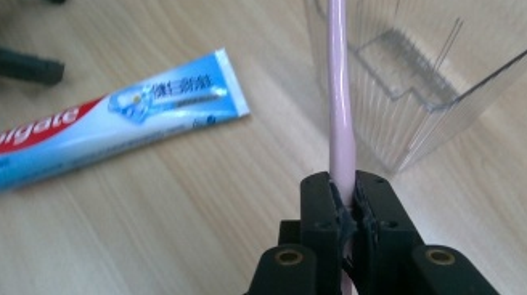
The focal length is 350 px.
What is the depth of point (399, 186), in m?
0.241
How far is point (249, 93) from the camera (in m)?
0.270
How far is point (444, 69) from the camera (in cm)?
25.9
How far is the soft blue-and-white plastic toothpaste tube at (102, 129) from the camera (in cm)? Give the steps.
True size ~ 3.9 cm
Edge pixels: (92, 101), (112, 155)
Apparent size = sqrt((112 - 92)**2 + (155 - 101)**2) = 58 px
Depth = focal length * true size / apparent size = 350 * 3.9 / 58 = 23.5 cm
